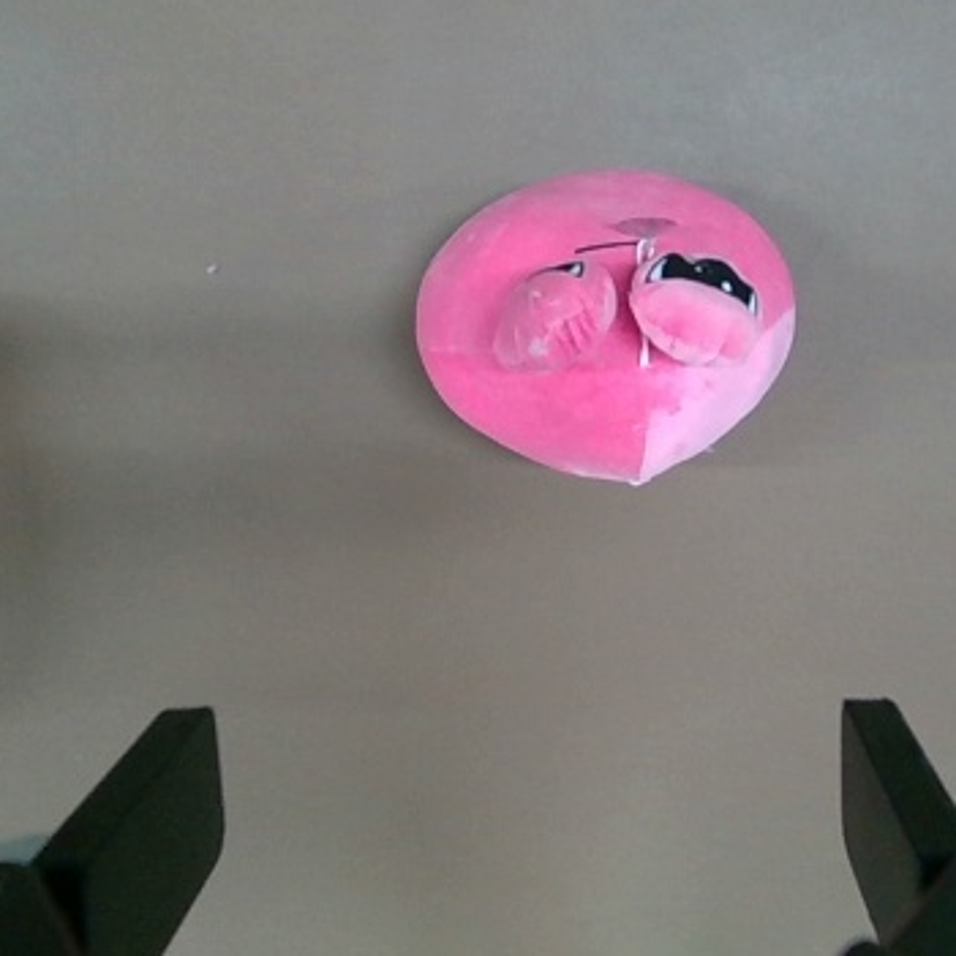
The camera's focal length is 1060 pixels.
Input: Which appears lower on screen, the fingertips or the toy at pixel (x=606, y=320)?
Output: the fingertips
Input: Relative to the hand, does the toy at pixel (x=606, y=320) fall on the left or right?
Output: right
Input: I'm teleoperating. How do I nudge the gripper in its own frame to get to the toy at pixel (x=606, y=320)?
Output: 1.5 centimetres to the right, then 3.5 centimetres up, then 28.3 centimetres forward
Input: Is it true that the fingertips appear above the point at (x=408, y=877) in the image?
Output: yes
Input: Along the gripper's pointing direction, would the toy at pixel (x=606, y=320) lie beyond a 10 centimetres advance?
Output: yes
